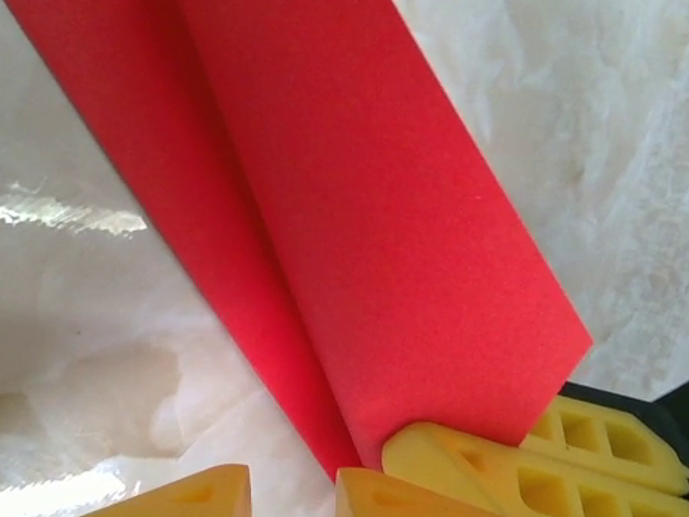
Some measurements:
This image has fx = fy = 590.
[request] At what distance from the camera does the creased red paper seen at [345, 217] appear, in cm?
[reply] About 9.9 cm from the camera.
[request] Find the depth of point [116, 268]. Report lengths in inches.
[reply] Its depth is about 4.1 in.
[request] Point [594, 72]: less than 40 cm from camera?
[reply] yes
